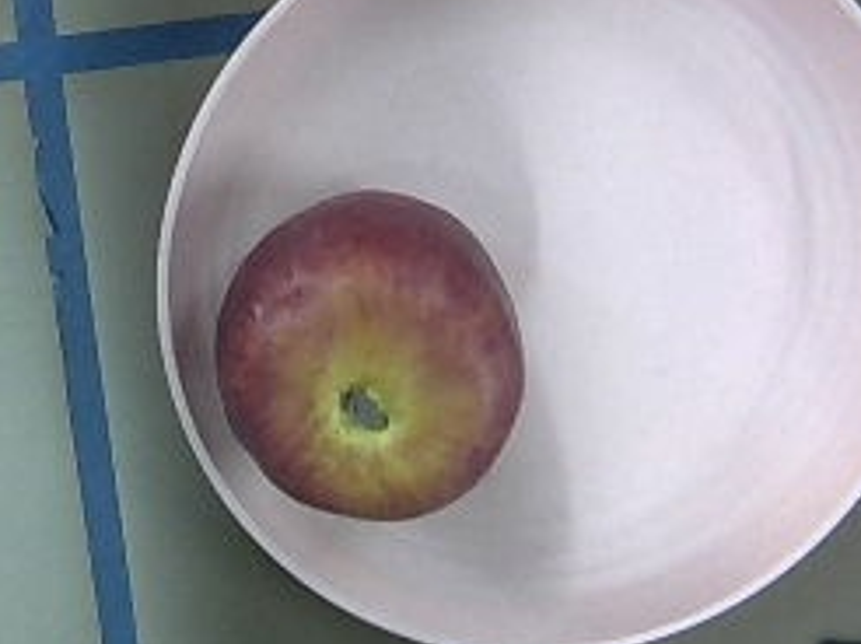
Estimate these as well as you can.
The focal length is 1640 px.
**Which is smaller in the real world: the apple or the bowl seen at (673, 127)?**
The apple.

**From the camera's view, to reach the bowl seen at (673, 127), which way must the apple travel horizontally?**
Right.

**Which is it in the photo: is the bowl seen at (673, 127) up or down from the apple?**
Up.

